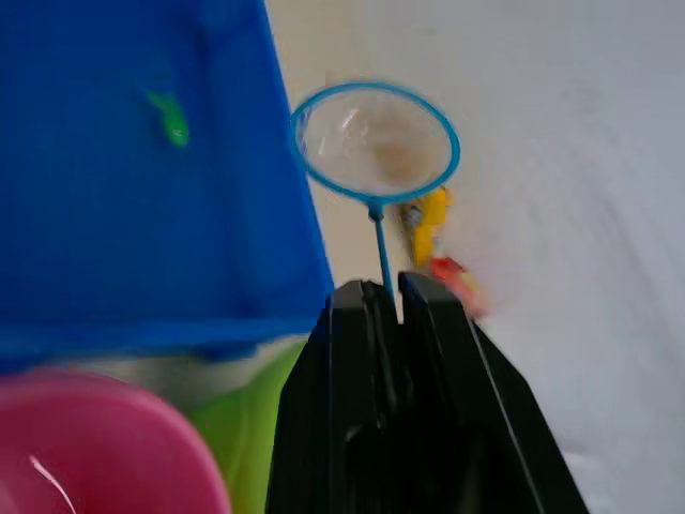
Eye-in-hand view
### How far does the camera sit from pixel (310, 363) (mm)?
66mm

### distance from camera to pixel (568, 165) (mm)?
649mm

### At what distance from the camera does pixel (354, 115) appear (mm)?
193mm

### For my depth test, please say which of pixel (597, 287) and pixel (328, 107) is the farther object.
pixel (597, 287)

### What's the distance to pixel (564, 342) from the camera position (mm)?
654mm

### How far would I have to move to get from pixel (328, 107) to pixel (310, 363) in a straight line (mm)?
157mm

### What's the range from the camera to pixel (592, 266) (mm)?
633mm

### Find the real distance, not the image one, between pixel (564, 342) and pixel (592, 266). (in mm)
127mm

